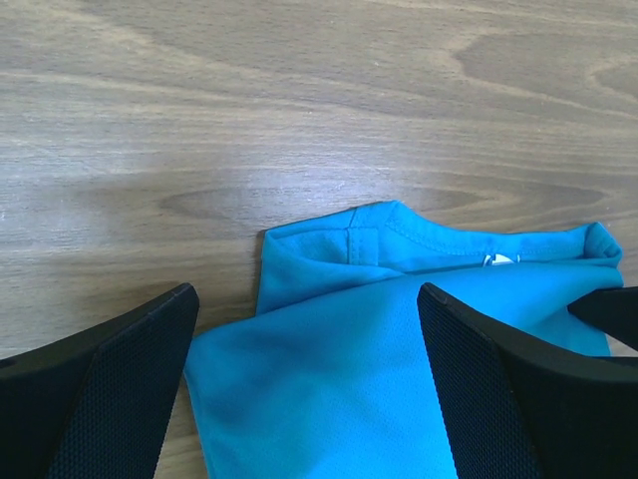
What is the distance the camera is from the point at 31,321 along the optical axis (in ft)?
0.44

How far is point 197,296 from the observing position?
15.4cm

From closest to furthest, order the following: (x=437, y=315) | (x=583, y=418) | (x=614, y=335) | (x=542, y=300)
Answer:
(x=583, y=418), (x=437, y=315), (x=542, y=300), (x=614, y=335)

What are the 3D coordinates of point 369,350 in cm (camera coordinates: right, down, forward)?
(2.0, 4.4, 16.1)

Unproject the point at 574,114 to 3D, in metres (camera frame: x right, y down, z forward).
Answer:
(0.151, -0.078, 0.231)

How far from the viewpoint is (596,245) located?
23.4 centimetres

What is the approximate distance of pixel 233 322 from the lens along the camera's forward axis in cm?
15.4

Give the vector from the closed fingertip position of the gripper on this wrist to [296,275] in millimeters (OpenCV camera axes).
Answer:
(-4, -6, 11)

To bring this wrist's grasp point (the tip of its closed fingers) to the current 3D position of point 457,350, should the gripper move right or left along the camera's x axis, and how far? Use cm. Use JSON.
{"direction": "right", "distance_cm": 4.4}

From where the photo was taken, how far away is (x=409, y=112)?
186 millimetres

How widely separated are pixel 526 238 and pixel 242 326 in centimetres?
16.3

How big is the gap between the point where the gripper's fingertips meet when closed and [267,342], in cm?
2.5

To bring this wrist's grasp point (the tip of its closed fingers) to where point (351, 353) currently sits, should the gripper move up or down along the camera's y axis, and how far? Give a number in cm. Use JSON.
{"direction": "down", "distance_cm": 2.6}

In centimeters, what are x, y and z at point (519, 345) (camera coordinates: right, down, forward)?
(4.4, 2.2, 8.5)

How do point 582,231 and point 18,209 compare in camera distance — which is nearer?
point 18,209

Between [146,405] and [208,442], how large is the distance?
47 mm

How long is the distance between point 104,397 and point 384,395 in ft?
0.36

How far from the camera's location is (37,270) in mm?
133

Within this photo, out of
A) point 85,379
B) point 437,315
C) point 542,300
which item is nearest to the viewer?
point 85,379

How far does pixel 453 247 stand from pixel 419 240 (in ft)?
0.07

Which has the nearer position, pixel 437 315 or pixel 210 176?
pixel 437 315

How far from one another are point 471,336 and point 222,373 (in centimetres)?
9.5

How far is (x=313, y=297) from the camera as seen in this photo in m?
0.16

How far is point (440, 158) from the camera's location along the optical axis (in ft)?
0.64

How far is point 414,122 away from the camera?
187 mm

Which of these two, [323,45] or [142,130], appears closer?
[142,130]

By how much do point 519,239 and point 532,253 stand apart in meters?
0.01
